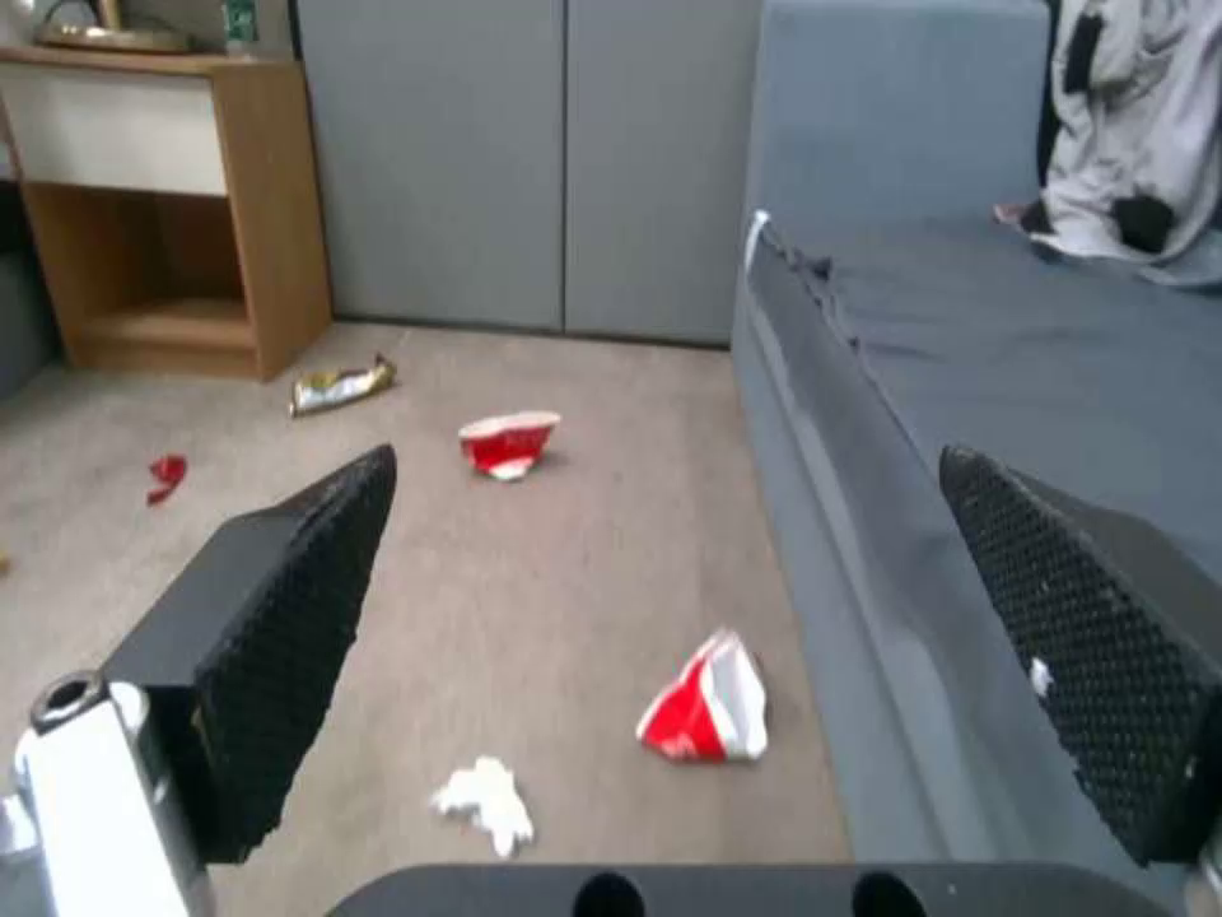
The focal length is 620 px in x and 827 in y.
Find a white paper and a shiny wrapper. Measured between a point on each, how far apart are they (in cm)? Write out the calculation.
White paper: pixel (486, 800), depth ≈ 56.0 cm
Shiny wrapper: pixel (340, 383), depth ≈ 118.8 cm
Gap across the image ≈ 53.0 cm
Depth gap = 118.8 - 56.0 = 62.8 cm
Straight-line distance = √(gap across the image² + depth gap²) = √(53.0² + 62.8²) = 82.2 cm
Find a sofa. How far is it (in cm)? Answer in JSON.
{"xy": [891, 422], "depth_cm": 48.2}
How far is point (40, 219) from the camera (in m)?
1.121
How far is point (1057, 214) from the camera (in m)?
0.969
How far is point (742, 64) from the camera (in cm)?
124.8
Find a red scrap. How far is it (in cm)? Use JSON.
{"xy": [166, 476], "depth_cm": 95.8}
